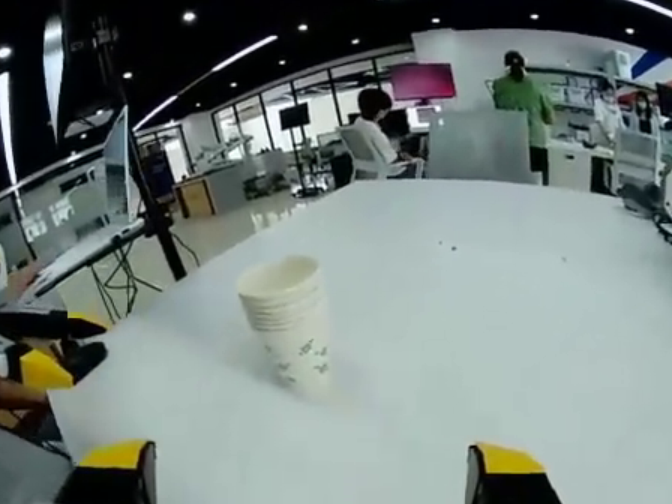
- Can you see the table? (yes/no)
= yes
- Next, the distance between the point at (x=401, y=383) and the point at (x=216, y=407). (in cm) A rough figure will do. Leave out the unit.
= 19
